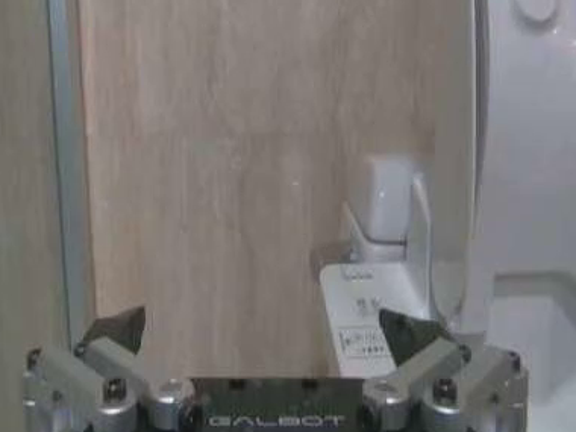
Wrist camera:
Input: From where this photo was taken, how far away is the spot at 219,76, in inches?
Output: Close to 27.0 in.
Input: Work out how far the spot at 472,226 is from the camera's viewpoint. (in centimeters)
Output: Around 39.3 cm.
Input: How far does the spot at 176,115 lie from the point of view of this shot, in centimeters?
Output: 69.0 cm or so.
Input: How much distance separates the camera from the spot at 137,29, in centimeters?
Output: 66.4 cm.
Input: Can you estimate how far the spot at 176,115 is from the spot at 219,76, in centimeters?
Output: My estimate is 7.4 cm.
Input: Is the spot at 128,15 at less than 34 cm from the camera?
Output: no
